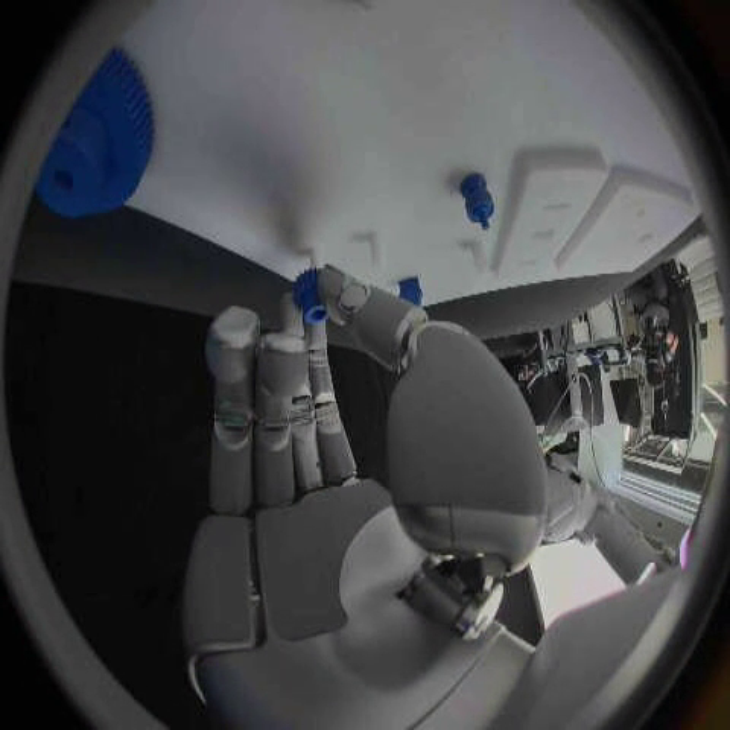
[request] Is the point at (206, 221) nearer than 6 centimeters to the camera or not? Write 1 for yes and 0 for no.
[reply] 0
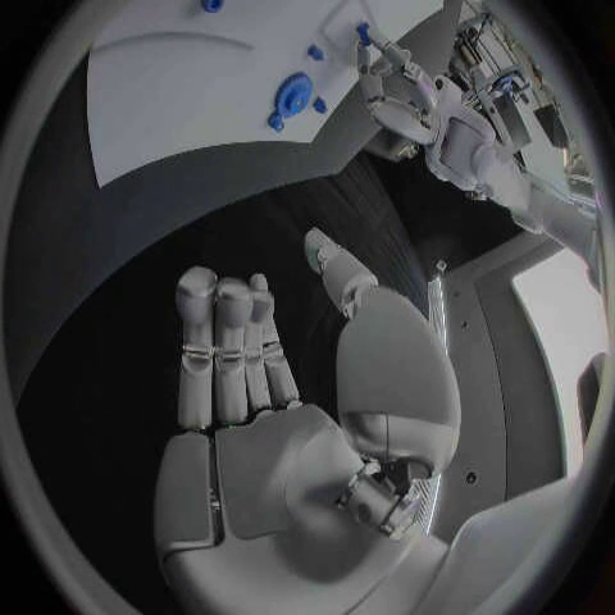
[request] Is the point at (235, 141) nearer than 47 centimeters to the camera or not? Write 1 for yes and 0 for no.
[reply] 1
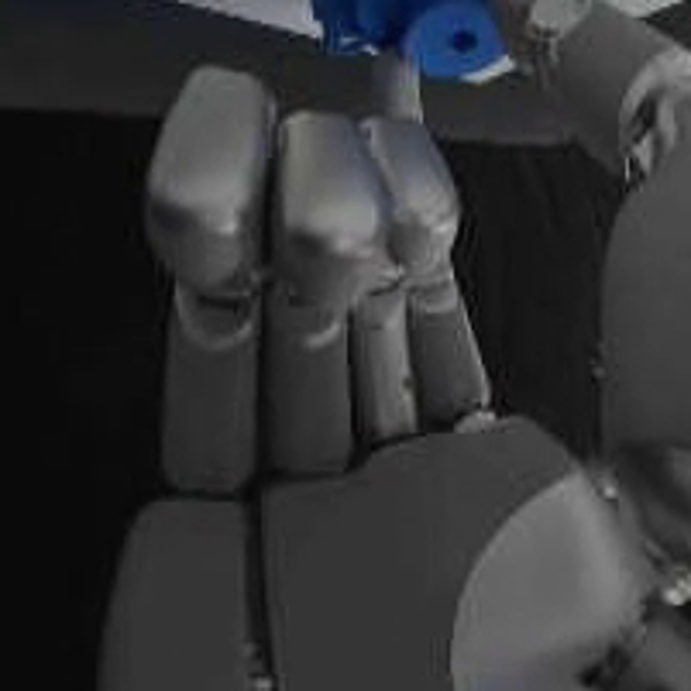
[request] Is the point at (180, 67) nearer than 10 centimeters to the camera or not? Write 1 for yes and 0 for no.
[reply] 0
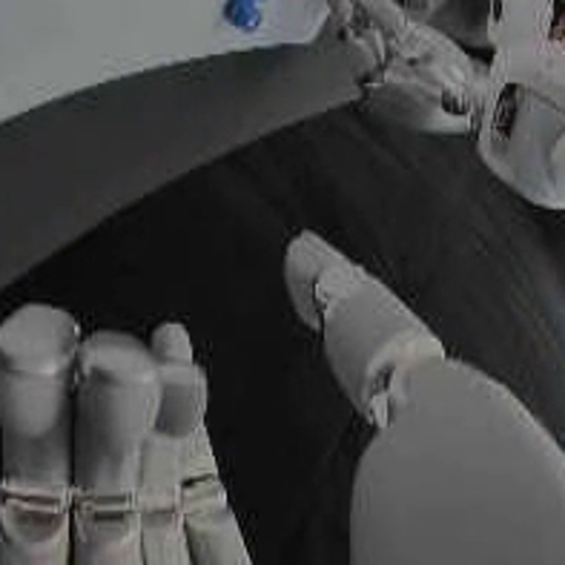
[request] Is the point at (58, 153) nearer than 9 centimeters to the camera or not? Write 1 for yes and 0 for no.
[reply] 0
